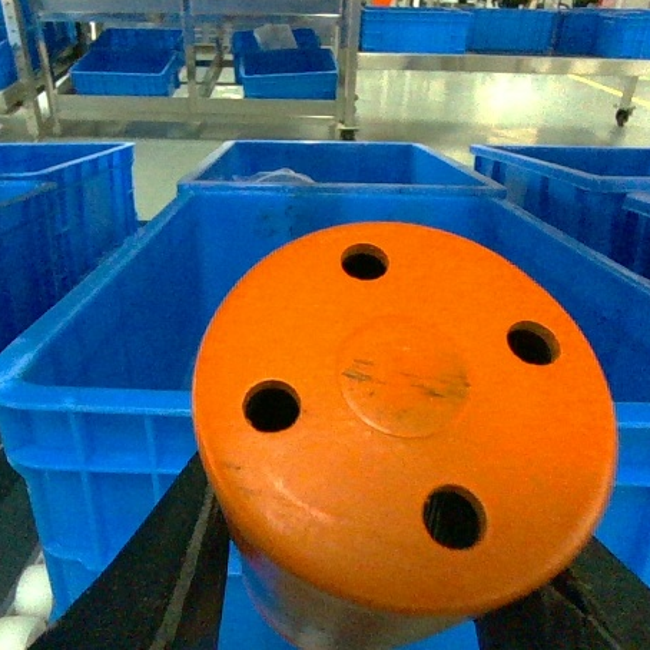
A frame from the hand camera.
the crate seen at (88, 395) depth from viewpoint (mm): 200
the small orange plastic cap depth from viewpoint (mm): 60
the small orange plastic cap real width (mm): 48
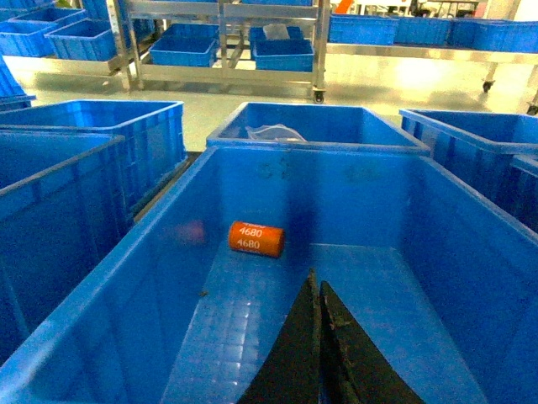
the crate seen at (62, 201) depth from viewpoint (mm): 401
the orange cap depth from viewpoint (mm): 502
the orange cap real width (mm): 42
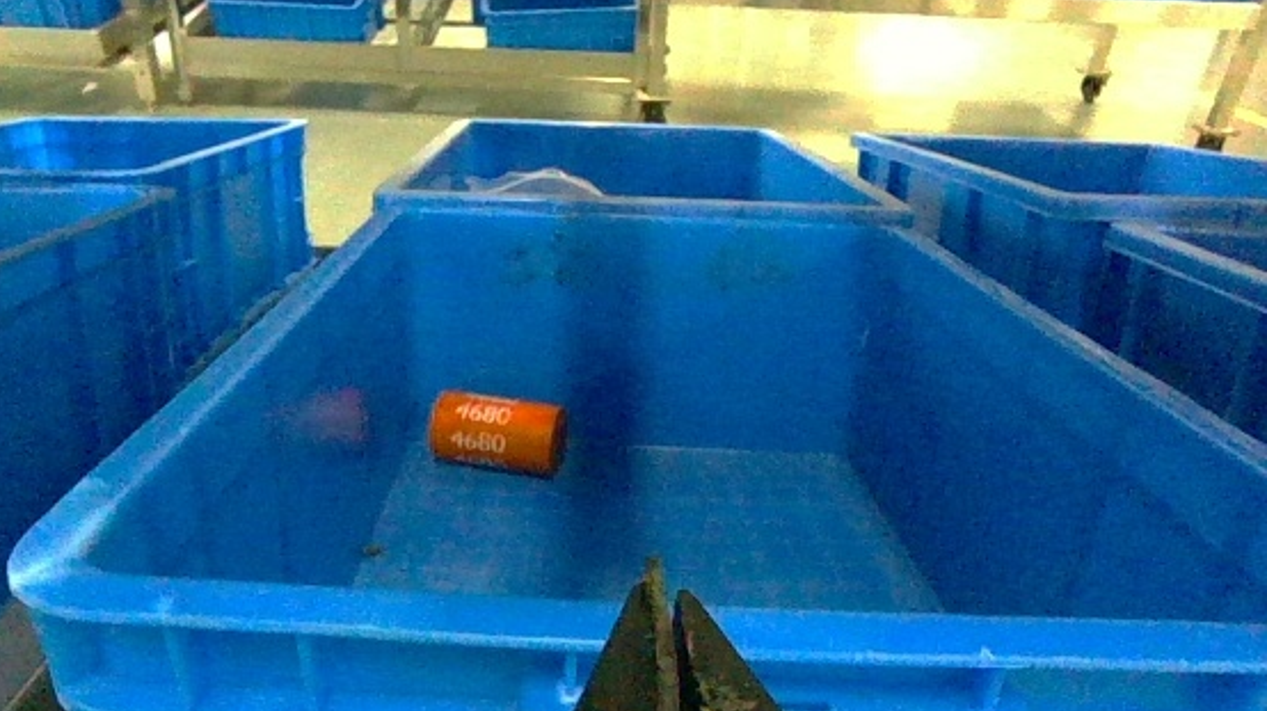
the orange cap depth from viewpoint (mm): 565
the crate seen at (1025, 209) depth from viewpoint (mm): 650
